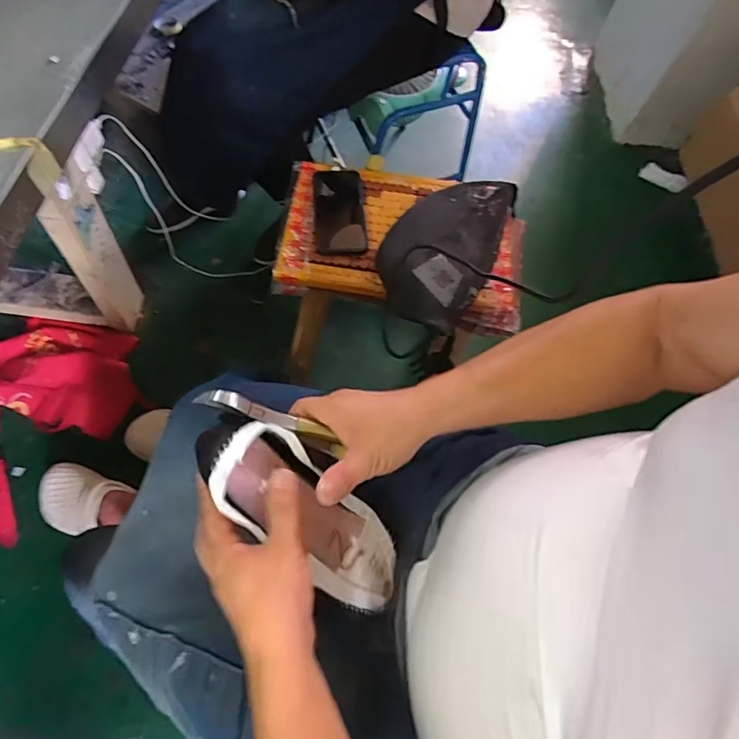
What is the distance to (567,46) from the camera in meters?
1.52

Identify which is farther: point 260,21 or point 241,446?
point 260,21

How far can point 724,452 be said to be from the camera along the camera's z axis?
0.960ft

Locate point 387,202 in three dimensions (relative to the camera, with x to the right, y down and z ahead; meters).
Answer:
(0.023, -0.271, 0.770)

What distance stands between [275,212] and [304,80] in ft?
1.18

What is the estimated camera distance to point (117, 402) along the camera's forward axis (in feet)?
3.44

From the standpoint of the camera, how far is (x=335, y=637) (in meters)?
0.47

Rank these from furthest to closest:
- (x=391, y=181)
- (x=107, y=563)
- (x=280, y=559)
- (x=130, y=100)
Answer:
(x=130, y=100) > (x=391, y=181) > (x=107, y=563) > (x=280, y=559)

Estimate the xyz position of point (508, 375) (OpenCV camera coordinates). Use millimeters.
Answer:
(111, -1, 451)

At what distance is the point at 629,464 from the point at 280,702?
0.882 ft

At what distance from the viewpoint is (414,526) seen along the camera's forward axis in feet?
1.82

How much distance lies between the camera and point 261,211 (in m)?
1.09

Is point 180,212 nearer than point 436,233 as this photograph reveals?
No

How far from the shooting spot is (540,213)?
1.44 metres

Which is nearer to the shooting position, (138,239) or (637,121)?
(138,239)

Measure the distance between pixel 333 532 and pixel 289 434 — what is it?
0.09m

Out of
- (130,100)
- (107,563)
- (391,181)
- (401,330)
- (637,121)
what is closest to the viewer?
(107,563)

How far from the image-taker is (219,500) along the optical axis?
0.40 m

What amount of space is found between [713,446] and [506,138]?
1.36 m

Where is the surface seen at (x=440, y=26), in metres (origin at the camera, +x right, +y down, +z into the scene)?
(0.118, -0.592, 0.794)

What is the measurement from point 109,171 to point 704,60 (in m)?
1.50

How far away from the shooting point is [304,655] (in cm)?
37.0

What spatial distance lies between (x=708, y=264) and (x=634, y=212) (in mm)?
223
